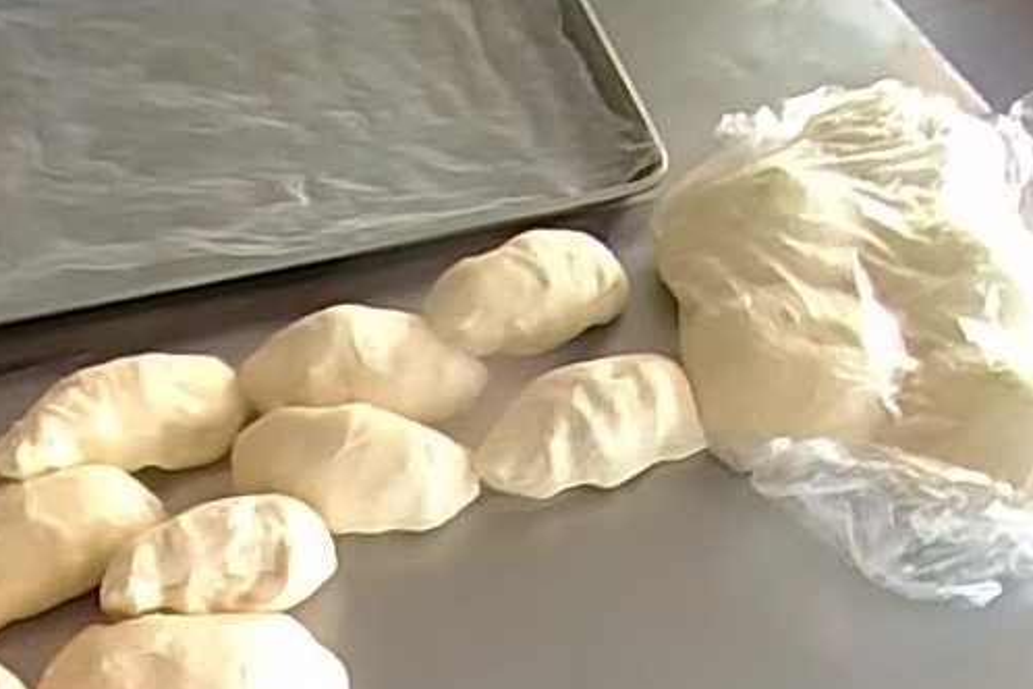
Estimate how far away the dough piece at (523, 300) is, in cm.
67.2
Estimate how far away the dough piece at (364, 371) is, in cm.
65.1
